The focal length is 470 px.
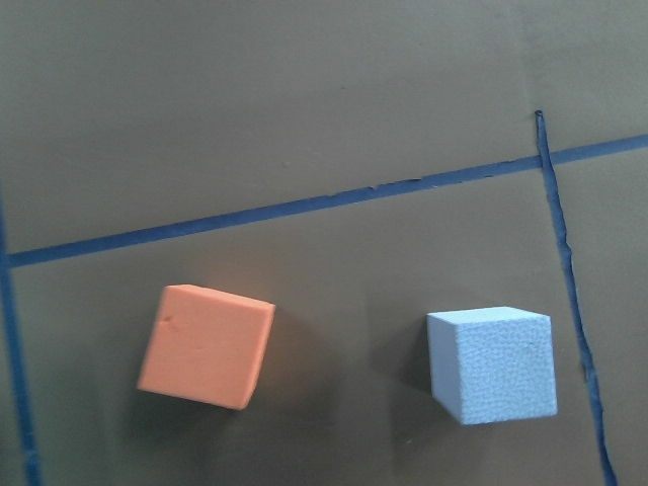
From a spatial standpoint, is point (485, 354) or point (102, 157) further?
point (102, 157)

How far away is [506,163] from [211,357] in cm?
25.3

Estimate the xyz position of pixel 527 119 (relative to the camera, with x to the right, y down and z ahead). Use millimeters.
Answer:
(154, -96, 358)

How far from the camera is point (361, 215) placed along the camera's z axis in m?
0.346

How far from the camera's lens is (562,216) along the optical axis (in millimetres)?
355

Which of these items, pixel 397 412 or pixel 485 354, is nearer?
pixel 485 354

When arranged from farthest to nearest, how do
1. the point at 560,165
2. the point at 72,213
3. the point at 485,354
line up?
the point at 560,165 > the point at 72,213 > the point at 485,354

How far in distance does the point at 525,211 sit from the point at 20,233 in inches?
14.43

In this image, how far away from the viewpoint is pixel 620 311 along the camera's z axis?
355 millimetres

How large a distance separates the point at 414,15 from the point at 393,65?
0.043 m

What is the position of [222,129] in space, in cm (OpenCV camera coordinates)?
(-7.5, -8.5, 34.4)

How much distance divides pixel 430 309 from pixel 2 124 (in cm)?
33.5

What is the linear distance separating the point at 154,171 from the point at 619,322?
362 mm

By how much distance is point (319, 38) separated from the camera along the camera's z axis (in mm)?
351

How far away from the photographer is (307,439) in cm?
33.6

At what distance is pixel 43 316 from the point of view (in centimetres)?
32.9

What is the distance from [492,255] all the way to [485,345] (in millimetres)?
91

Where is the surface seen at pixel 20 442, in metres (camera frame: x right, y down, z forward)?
(-0.210, 0.136, 0.323)

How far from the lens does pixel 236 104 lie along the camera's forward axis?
345 mm

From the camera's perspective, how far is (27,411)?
12.79 inches

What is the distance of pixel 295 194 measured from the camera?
1.129ft

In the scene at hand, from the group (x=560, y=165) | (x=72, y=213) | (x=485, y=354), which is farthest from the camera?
(x=560, y=165)
